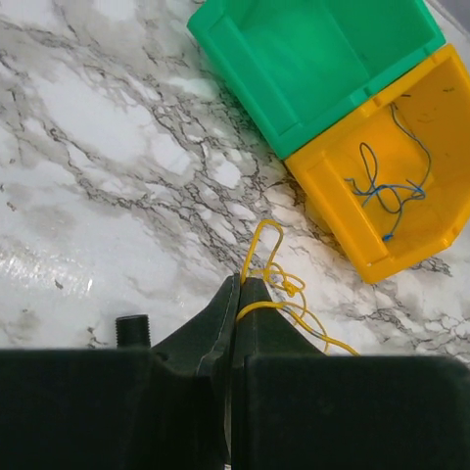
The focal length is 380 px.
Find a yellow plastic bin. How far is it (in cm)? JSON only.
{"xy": [437, 103], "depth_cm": 35.3}
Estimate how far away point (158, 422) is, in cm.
4.1
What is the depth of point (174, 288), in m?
0.261
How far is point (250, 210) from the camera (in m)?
0.299
